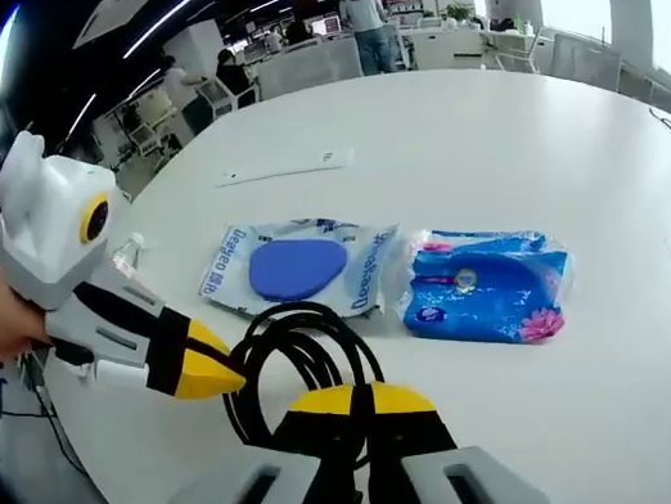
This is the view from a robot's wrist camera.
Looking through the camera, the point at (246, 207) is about 0.396m away.
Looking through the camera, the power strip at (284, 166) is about 0.449m away.
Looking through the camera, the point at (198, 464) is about 0.163m away.
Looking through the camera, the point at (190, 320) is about 0.162m away.
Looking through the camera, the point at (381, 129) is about 0.448m away.
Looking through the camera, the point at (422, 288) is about 0.206m away.
